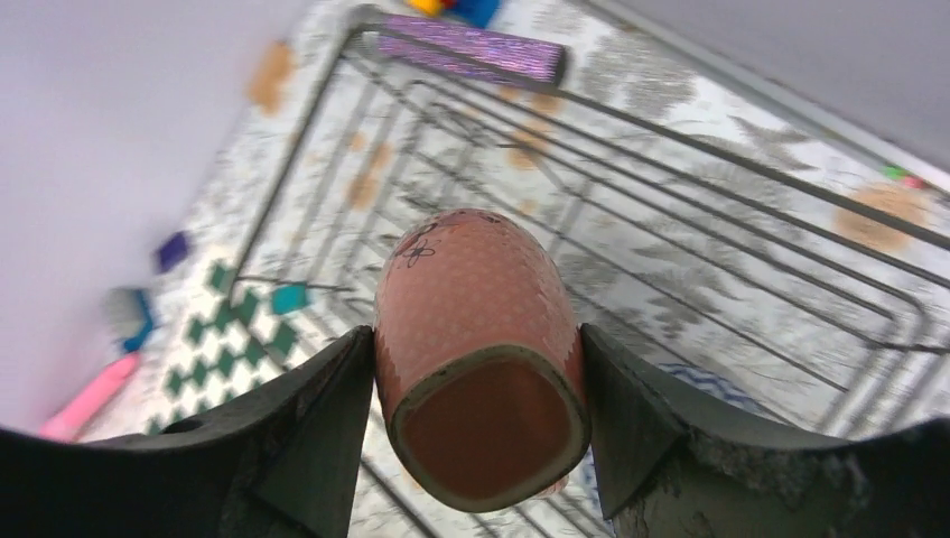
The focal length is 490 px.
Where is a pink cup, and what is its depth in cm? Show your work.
Position in the image: (475, 319)
Endpoints: (376, 369), (580, 350)
Span in pixels = sqrt((580 - 376)^2 + (369 - 350)^2) = 205 px
Actual span: about 5.5 cm
Depth = focal length * actual span / span in pixels = 490 * 5.5 / 205 = 13.1 cm
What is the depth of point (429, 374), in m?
0.114
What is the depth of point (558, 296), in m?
0.140
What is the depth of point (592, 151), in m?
0.370
